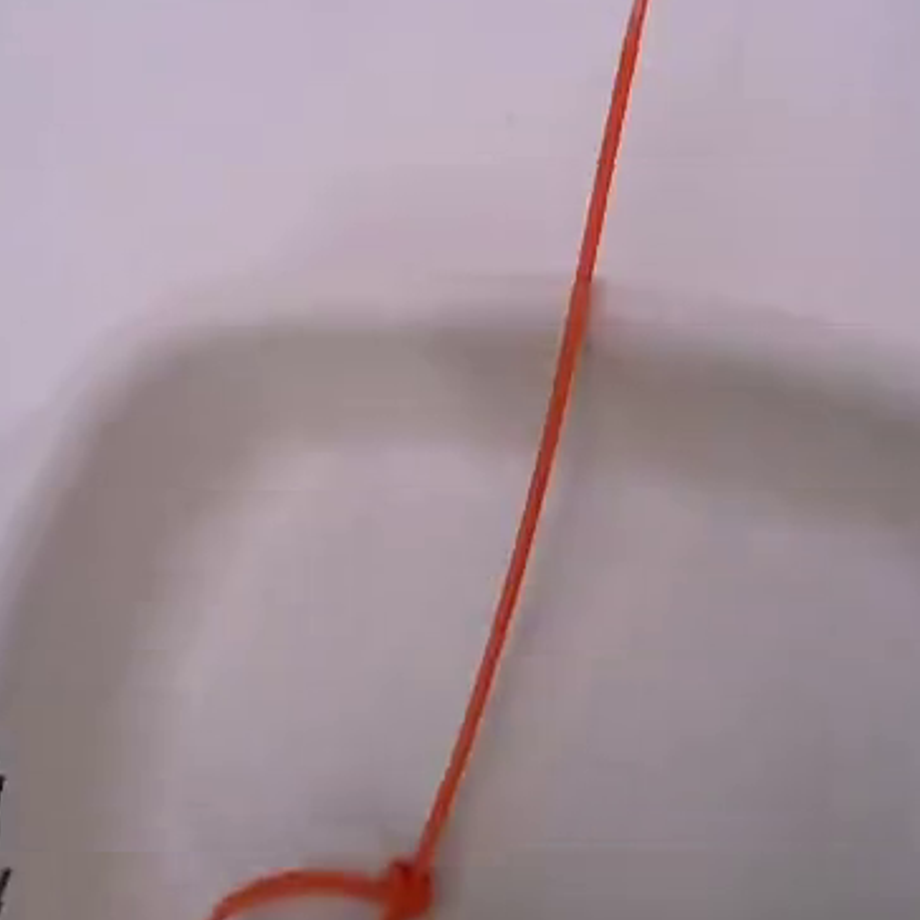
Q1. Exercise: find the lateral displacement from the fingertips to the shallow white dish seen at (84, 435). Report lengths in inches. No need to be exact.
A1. 3 left

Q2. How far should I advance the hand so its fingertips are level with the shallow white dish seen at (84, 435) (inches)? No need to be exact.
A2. 4

